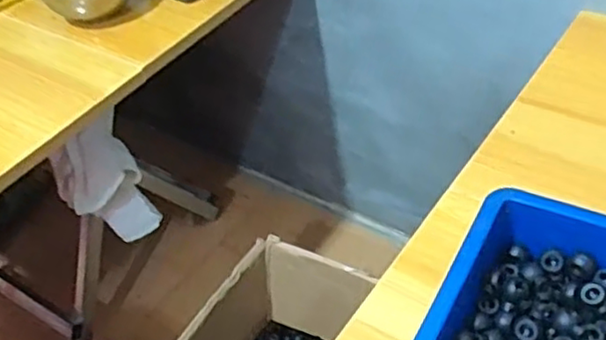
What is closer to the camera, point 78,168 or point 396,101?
point 78,168

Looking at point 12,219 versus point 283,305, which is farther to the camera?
point 12,219

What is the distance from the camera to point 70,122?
0.652 m

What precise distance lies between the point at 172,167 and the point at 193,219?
10.5cm

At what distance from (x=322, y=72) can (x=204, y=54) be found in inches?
7.47

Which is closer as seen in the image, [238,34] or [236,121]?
[238,34]

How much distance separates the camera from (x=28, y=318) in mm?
894

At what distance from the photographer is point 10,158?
630mm

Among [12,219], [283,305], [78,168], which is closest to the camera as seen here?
[78,168]

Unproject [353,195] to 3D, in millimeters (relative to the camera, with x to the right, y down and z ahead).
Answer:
(89, 47, 1153)

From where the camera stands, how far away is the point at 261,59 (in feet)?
3.443

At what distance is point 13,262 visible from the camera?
121.7cm

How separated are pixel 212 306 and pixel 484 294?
47.8cm

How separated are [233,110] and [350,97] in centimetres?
24.9

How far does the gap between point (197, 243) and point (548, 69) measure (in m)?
0.741

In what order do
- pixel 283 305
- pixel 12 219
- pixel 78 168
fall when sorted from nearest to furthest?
pixel 78 168 < pixel 283 305 < pixel 12 219

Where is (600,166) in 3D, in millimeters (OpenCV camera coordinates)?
(244, -2, 532)

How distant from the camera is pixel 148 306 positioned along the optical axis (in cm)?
107.6

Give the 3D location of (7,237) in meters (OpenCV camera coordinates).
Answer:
(-0.526, 0.124, 1.191)

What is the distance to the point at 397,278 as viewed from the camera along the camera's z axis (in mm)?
476

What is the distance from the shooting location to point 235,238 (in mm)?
1197

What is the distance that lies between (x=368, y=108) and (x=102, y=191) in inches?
16.17

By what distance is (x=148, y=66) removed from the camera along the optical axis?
0.710 meters
